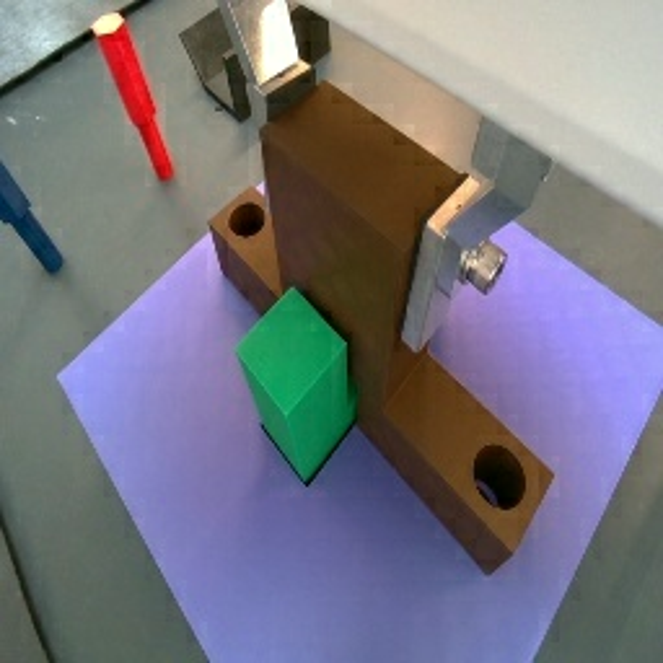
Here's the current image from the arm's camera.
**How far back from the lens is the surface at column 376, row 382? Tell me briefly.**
The z-distance from the camera to the surface at column 376, row 382 is 0.167 m.

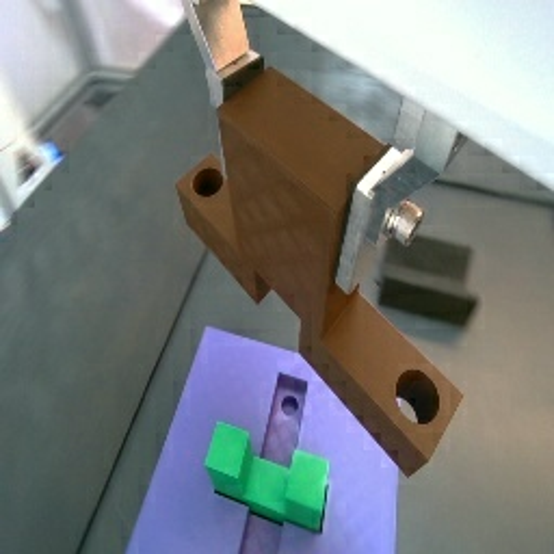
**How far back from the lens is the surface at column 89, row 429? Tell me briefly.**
The z-distance from the camera to the surface at column 89, row 429 is 0.374 m.

